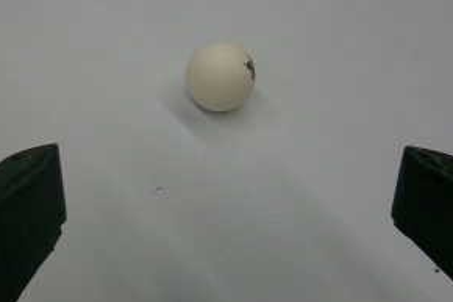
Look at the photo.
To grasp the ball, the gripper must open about 3.8 centimetres.
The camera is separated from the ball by 18.0 centimetres.
